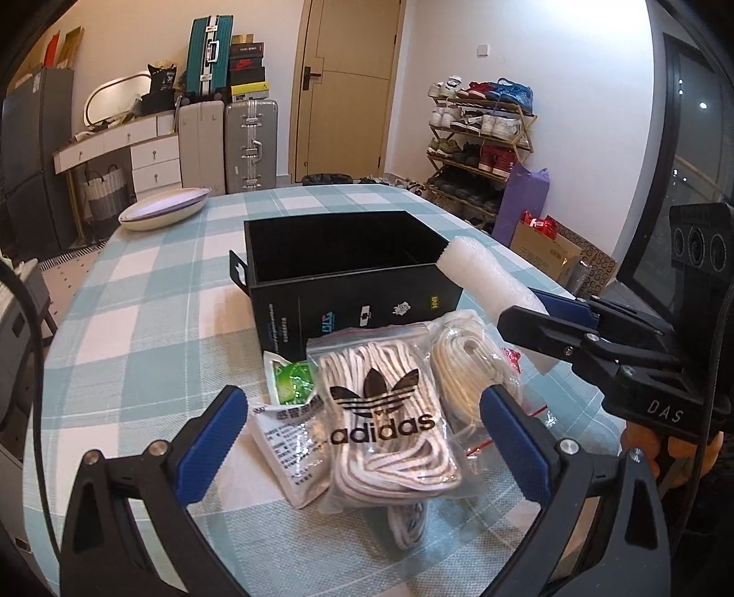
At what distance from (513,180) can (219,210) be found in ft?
4.390

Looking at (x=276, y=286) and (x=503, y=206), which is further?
(x=503, y=206)

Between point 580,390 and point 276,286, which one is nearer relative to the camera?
point 276,286

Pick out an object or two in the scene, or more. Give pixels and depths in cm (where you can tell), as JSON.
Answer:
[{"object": "shoe rack", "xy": [482, 141], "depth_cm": 137.8}, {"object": "foam", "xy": [487, 285], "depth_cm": 14.2}, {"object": "checked tablecloth", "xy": [152, 312], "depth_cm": 23.0}, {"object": "clear bag", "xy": [464, 363]}, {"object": "box", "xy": [347, 302], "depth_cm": 19.6}, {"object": "shallow white bowl", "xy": [164, 212], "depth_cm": 36.2}]

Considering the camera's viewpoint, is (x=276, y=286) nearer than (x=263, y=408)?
No

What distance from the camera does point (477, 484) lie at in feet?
0.471

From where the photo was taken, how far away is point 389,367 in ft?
0.477

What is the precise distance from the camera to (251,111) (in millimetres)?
1343

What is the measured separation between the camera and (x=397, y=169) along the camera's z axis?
246.7cm

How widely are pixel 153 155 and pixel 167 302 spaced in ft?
5.704

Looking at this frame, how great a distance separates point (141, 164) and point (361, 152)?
1896mm

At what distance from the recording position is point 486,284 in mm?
142

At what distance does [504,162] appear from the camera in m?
1.236

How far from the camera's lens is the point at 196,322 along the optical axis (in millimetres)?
230

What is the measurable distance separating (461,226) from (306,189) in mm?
352

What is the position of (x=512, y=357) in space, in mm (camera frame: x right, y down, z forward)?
(119, 42, 203)

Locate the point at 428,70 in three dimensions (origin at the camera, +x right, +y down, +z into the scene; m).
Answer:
(0.524, -1.950, 1.696)

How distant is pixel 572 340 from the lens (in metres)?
0.105
